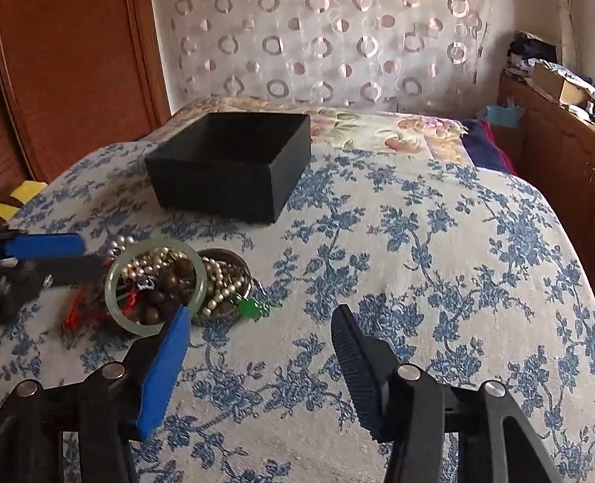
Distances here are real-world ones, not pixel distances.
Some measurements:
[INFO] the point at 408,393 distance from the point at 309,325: 12 cm
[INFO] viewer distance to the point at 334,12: 158 cm
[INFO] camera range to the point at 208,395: 15 cm
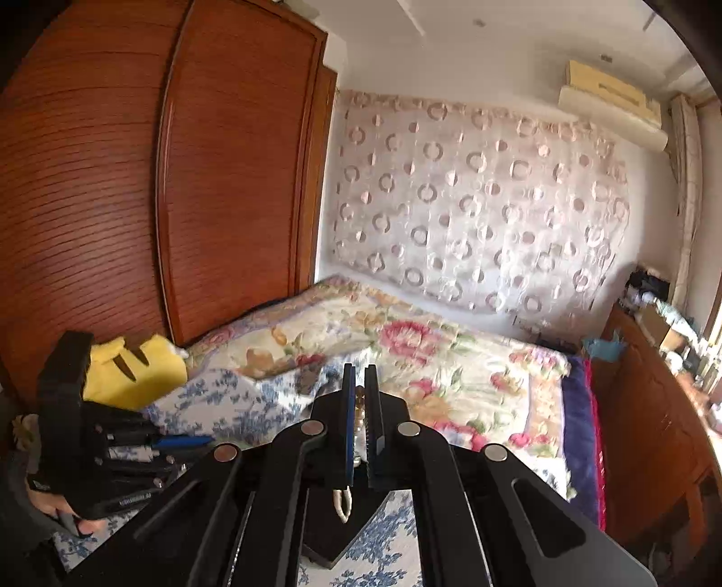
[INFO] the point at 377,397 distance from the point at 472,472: 4 cm
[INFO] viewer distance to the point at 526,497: 5 cm
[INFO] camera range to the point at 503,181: 158 cm
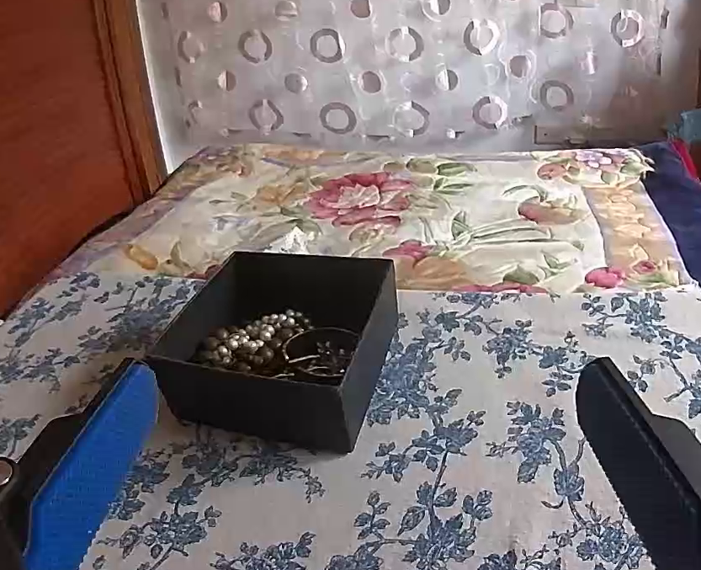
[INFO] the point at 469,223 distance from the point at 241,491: 93 cm
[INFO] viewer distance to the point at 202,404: 31 cm
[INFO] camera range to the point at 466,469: 27 cm
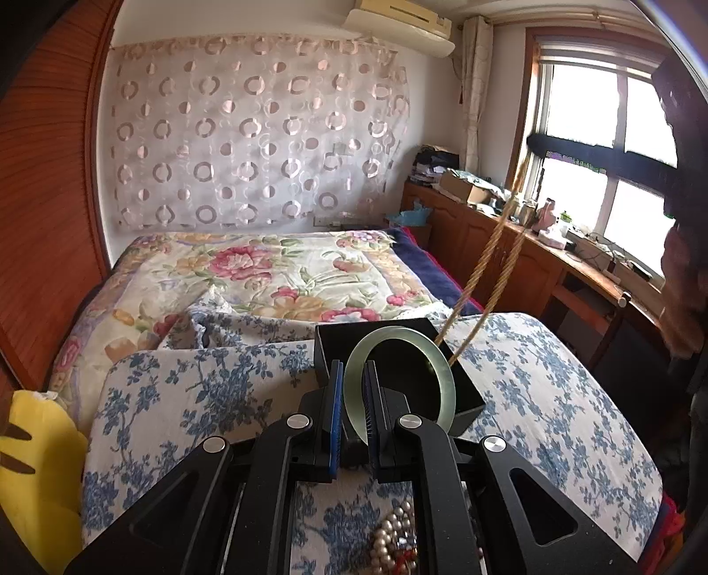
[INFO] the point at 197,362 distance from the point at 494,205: 190 cm
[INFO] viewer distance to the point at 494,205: 160 cm
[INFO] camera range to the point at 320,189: 195 cm
